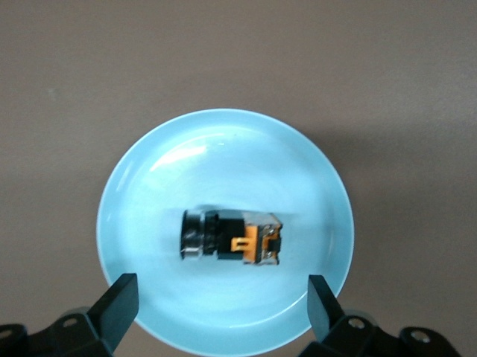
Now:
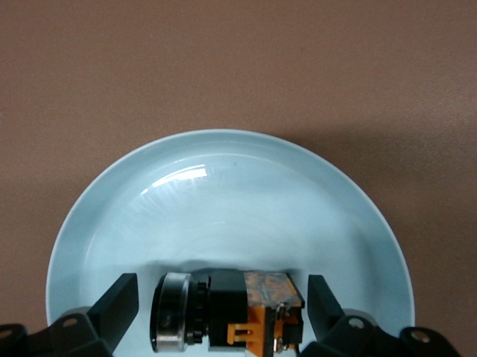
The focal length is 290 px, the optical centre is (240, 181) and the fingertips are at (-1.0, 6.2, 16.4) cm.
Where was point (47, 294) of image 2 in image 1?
[99, 228]
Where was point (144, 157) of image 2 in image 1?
[169, 128]
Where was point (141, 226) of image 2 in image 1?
[165, 180]
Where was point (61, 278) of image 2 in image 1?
[108, 217]
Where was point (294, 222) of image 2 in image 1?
[276, 177]
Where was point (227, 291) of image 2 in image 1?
[230, 219]
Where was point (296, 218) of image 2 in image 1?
[278, 174]
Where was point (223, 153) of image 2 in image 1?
[226, 127]
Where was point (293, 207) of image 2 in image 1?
[276, 167]
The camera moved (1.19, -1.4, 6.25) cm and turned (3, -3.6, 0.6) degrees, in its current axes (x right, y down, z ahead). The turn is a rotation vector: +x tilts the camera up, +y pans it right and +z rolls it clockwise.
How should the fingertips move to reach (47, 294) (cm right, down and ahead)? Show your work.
In image 1: (99, 228)
Lens distortion: small
Without the rotation = (99, 228) rotated by (-3, 3.6, -0.6) degrees = (120, 244)
Disparity in x = 120 − 47 = 73 px
Pixels from centre = 120 − 240 = -120 px
Depth = (focal length × move right − pixels from centre × move ahead) / disparity = (290 × 1.19 − (-120) × 6.25) / 73 = (345.1 − (-750)) / 73 = 1095.1 / 73 = 15.0 cm
Right of the camera ≈ -10.1 cm
Down from the camera ≈ 5.9 cm
From the fingertips = (right, down, depth) − fingertips = (-10.1, 5.9, 15.0) − (-1.0, 6.2, 16.4) = (-9.1, -0.3, -1.4) cm
Between the fingers? no
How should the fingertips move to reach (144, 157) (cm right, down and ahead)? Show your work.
In image 1: (169, 128)
Lens distortion: small
Without the rotation = (169, 128) rotated by (-3, 3.6, -0.6) degrees = (188, 145)
Disparity in x = 188 − 144 = 44 px
Pixels from centre = 188 − 240 = -52 px
Depth = (focal length × move right − pixels from centre × move ahead) / disparity = (290 × 1.19 − (-52) × 6.25) / 44 = (345.1 − (-325)) / 44 = 670.1 / 44 = 15.2 cm
Right of the camera = (x − centre x) × depth / focal length = (144 − 240) × 15.2 / 290 = -5.0 cm
Down from the camera = (y − centre y) × depth / focal length = (157 − 181) × 15.2 / 290 = -1.3 cm
From the fingertips = (right, down, depth) − fingertips = (-5.0, -1.3, 15.2) − (-1.0, 6.2, 16.4) = (-4.0, -7.5, -1.2) cm
Between the fingers? no
